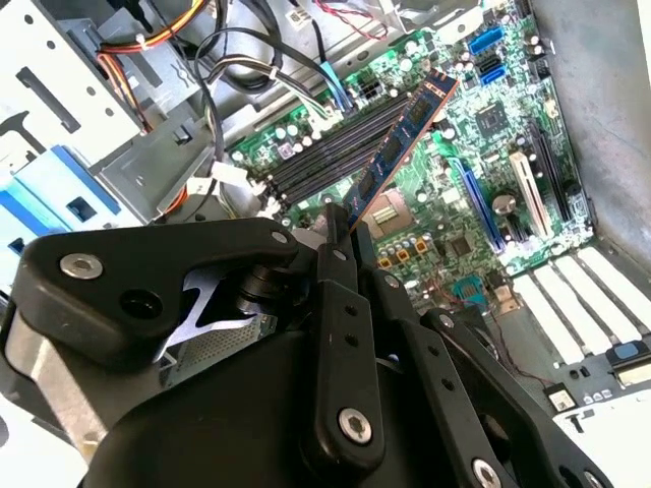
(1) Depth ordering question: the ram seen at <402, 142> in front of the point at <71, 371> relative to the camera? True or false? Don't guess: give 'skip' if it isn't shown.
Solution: False
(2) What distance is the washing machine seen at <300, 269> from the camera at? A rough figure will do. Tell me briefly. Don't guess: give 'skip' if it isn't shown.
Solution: skip
